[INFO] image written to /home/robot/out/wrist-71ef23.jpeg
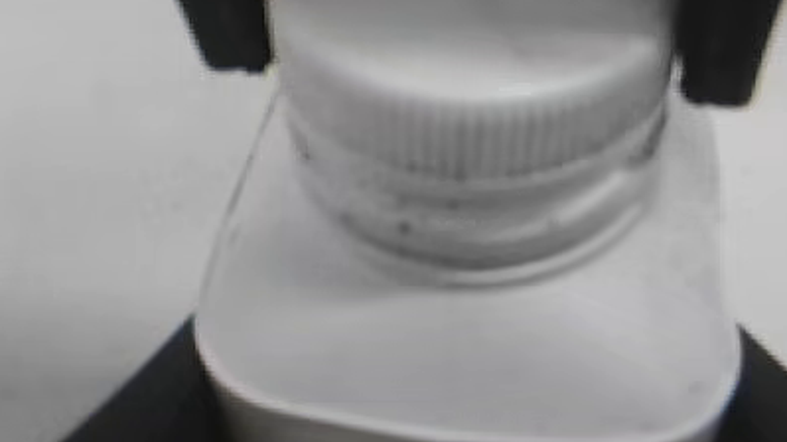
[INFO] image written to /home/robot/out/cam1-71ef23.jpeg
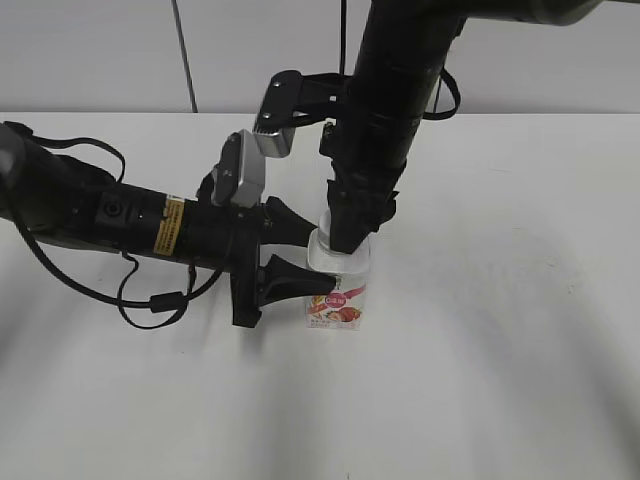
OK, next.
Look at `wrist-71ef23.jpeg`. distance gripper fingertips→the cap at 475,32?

6.0 cm

